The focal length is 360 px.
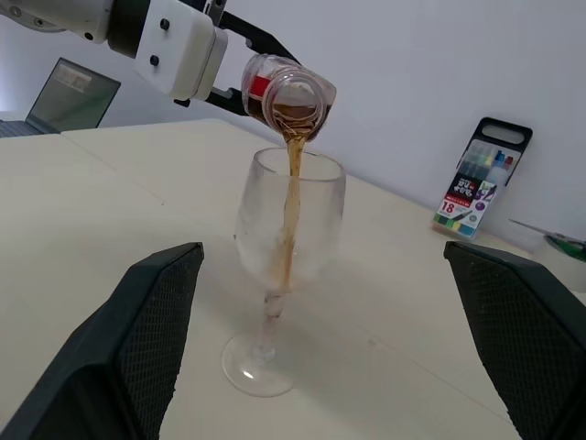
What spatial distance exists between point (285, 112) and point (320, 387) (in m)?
0.207

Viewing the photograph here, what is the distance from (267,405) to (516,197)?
0.524 m

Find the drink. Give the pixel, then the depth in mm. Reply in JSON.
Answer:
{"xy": [293, 183], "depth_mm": 196}

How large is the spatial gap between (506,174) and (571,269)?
156mm

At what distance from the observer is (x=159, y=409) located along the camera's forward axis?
7.1 centimetres

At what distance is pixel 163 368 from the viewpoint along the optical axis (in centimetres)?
7.3

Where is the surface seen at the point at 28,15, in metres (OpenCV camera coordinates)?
(-0.155, -0.123, 0.212)

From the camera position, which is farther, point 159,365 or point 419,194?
point 419,194

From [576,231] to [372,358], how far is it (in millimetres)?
434

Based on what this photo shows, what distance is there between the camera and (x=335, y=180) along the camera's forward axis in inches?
8.06

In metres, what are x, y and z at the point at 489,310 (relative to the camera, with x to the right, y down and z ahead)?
(0.046, 0.020, 0.081)

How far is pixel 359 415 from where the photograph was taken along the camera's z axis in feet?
0.868

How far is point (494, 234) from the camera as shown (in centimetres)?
60.3

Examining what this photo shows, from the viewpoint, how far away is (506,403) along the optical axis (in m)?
0.075

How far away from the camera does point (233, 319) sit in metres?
0.323

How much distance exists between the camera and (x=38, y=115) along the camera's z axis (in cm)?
88.8

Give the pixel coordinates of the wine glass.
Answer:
(316, 220)

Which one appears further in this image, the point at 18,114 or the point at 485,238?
the point at 18,114

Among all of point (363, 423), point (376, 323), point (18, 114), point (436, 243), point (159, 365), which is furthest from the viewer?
point (18, 114)
